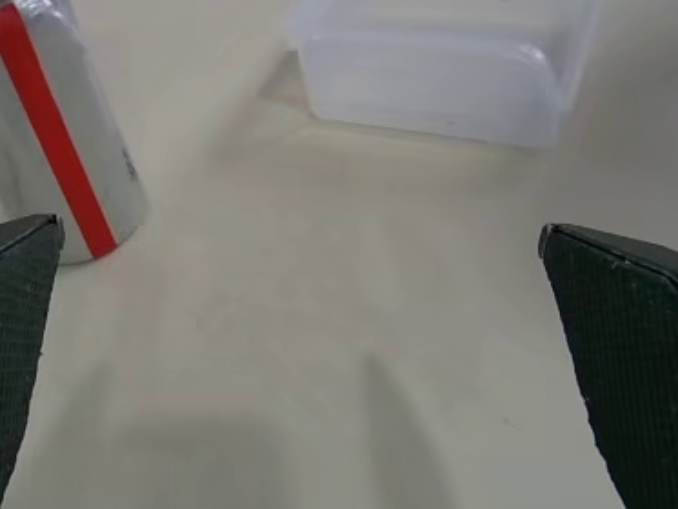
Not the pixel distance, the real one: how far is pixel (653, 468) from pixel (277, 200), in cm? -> 18.1 cm.
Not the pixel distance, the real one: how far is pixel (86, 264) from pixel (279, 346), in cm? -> 7.8 cm.
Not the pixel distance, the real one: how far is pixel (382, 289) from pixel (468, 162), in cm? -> 6.1 cm.
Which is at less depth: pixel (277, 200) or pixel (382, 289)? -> Pixel (382, 289).
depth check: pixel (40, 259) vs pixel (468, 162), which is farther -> Pixel (468, 162).
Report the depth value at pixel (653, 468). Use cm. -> 8.1 cm.
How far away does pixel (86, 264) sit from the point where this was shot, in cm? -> 23.6 cm.
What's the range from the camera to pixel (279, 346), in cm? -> 20.6 cm.
